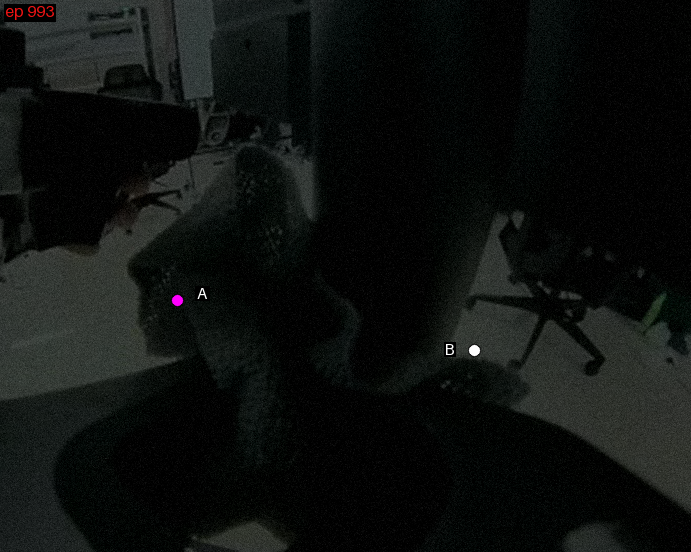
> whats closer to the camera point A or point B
point A
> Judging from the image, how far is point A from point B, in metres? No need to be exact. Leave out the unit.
1.4
